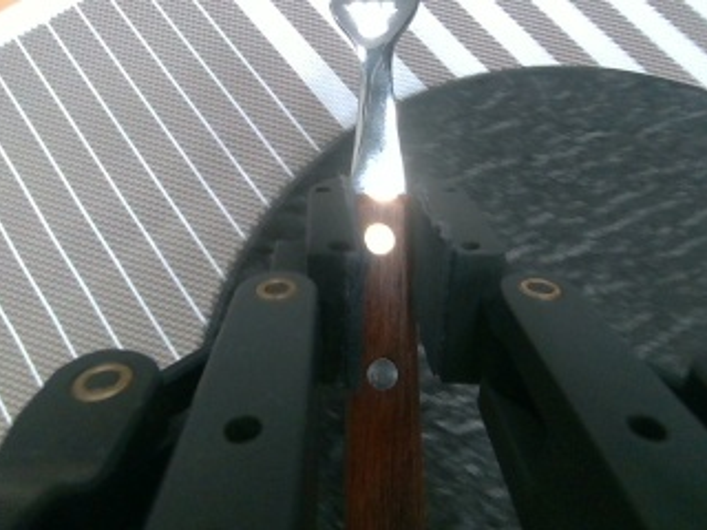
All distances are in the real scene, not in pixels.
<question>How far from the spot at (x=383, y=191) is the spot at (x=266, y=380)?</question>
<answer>Approx. 0.056 m</answer>
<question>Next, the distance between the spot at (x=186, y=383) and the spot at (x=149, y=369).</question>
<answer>Approx. 0.010 m</answer>
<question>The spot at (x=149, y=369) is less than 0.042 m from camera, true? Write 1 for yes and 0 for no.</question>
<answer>0</answer>
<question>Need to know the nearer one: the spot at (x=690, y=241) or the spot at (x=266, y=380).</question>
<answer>The spot at (x=266, y=380)</answer>
